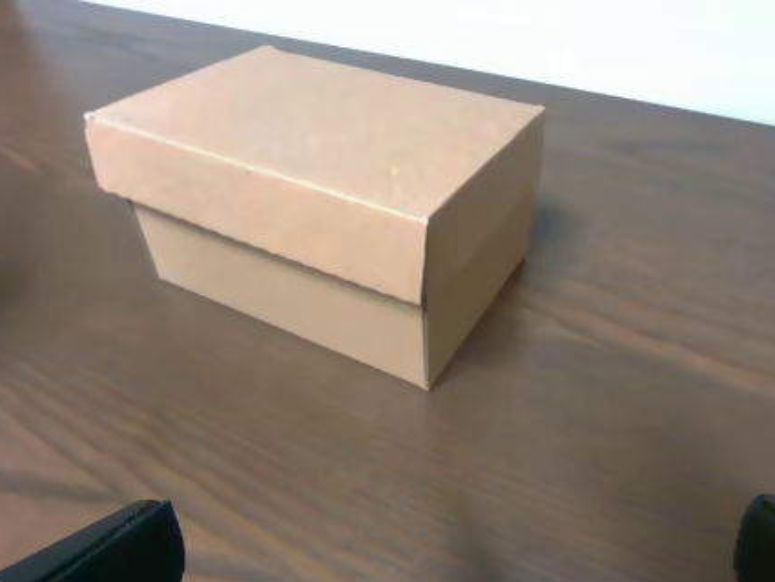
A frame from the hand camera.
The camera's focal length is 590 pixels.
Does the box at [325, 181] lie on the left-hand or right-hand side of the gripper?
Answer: left
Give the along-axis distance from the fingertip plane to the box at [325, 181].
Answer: 0.178 meters
